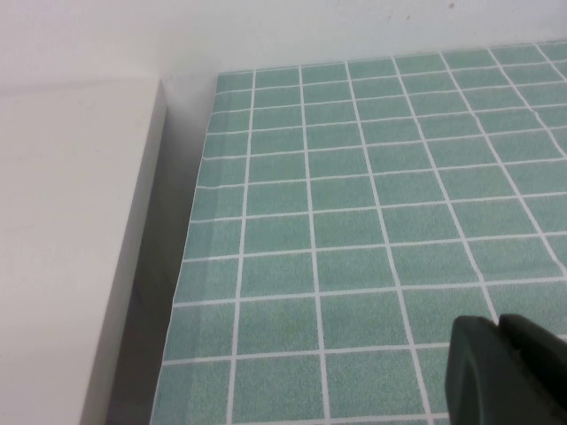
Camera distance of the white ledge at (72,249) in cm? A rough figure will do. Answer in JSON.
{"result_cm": 37}
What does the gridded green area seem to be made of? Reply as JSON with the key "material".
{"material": "ceramic tile"}
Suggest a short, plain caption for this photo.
Green tiled surface with pale grout
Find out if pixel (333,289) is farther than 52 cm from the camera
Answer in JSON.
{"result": false}
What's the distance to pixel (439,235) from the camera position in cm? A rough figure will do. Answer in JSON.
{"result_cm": 36}
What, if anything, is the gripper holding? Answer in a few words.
Nothing visible
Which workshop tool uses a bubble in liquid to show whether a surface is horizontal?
A spirit level
